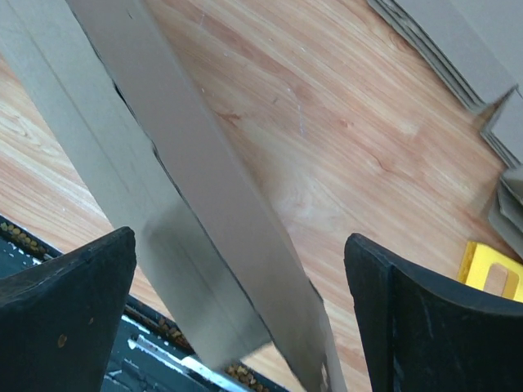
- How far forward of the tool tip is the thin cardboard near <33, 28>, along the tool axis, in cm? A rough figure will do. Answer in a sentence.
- Counting only the direction the gripper points, the thin cardboard near <33, 28> is ahead of the jaw tips by 7 centimetres.
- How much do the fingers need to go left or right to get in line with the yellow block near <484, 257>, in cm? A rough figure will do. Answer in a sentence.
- The TCP must translate sideways to align with the yellow block near <484, 257>, by 24 centimetres to the right.
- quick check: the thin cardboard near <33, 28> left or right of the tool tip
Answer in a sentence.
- Relative to the gripper, the thin cardboard near <33, 28> is on the left.
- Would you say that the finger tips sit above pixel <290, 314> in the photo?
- Yes.
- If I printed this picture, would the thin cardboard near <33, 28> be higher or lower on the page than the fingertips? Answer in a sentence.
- The thin cardboard near <33, 28> is higher in the picture.
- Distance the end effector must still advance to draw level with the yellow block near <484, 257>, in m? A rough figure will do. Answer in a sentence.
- For the fingertips to be even with the yellow block near <484, 257>, the arm must advance 0.09 metres.
